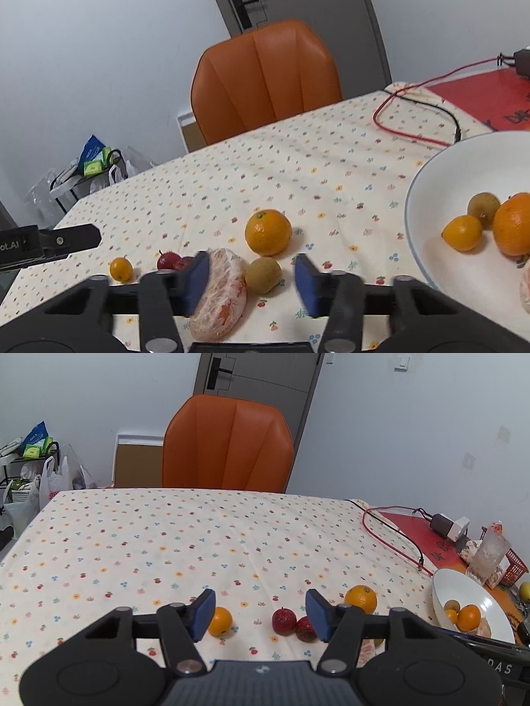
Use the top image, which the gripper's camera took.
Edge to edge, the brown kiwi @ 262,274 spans 29 mm.
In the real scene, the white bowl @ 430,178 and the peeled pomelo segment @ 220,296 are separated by 183 mm, point to point.
